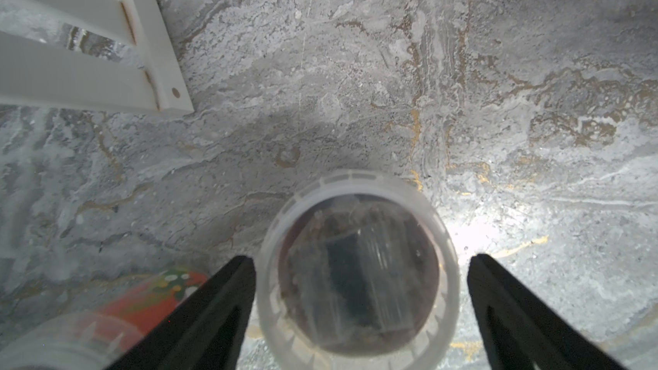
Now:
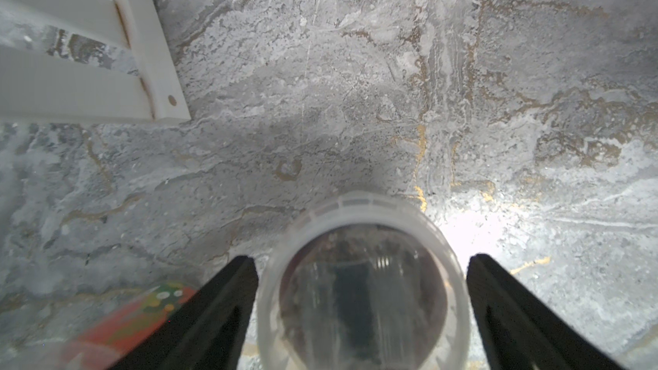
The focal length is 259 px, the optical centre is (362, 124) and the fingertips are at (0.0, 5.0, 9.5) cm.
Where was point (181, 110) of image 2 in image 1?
[184, 102]
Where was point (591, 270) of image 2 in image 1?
[589, 249]
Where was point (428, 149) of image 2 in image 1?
[423, 133]
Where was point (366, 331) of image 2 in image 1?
[363, 298]
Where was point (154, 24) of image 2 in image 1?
[157, 21]
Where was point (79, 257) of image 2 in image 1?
[93, 245]
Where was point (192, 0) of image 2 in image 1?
out of view
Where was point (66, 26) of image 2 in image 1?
[76, 22]
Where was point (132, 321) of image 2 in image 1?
[143, 299]
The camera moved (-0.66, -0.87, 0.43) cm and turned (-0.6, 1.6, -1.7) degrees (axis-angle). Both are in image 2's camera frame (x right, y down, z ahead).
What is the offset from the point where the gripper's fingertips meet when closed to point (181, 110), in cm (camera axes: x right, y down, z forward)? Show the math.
Same point in image 1: (184, 102)
Lens distortion: small
Corrected for the turn = (184, 102) rotated by (0.6, -1.6, 1.7) degrees = (174, 93)
Parallax in y = 93 − 110 = -17 px
Pixels from centre = 93 − 124 = -31 px
Depth = (focal length × move down − pixels from centre × move ahead) / parallax = (259 × (-0.87) − (-31) × 0.43) / (-17) = (-225.33 − (-13.33)) / (-17) = -212 / (-17) = 12.5 cm
Right of the camera = (x − centre x) × depth / focal length = (181 − 362) × 12.5 / 259 = -8.7 cm
Down from the camera = (y − centre y) × depth / focal length = (110 − 124) × 12.5 / 259 = -0.7 cm
Offset = (right, down, depth) − fingertips = (-8.7, -0.7, 12.5) − (0.0, 5.0, 9.5) = (-8.7, -5.7, 3.0) cm
Would closing now pinch that exact spot? no
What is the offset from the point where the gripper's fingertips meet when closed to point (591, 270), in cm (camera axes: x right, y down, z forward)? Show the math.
Same point in image 1: (589, 249)
Lens distortion: small, but non-square pixels can throw off triangulation
Estimated depth ≈ 14.6 cm
Right of the camera ≈ 12.9 cm
Down from the camera ≈ 7.7 cm
Offset = (right, down, depth) − fingertips = (12.9, 7.7, 14.6) − (0.0, 5.0, 9.5) = (12.9, 2.7, 5.1) cm
Would closing now pinch that exact spot? no
